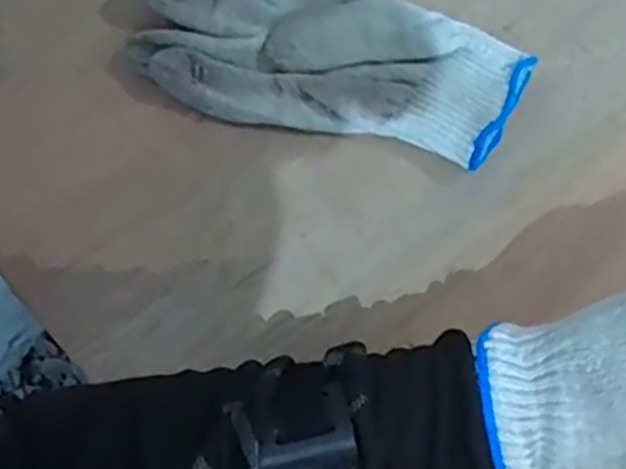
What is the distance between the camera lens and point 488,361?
0.282 metres

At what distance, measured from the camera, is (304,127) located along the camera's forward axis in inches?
15.89

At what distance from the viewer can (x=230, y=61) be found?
0.416m

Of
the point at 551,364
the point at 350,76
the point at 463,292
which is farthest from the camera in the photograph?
the point at 350,76

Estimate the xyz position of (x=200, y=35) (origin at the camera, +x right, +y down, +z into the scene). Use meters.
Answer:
(-0.061, -0.109, 0.418)

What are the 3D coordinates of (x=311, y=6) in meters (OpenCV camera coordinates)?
(-0.001, -0.130, 0.426)

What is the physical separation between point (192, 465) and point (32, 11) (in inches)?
11.18

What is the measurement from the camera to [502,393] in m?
0.277

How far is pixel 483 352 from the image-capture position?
286 mm

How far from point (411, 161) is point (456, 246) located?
5.4 centimetres

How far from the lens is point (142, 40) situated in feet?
1.374

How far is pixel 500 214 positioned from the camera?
0.379 m

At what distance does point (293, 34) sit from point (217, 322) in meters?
0.164

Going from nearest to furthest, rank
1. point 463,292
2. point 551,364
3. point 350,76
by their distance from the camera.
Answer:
point 551,364, point 463,292, point 350,76

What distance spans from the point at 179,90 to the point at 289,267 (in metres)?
0.114

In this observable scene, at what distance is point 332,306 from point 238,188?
0.078 metres

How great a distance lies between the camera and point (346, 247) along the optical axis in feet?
1.245

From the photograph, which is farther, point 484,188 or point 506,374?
point 484,188

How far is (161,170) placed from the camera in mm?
398

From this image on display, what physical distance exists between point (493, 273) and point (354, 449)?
13.3cm

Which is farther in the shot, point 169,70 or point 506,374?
point 169,70

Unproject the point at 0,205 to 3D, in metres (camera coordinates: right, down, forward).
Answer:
(-0.159, -0.015, 0.402)

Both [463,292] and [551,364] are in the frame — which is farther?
[463,292]
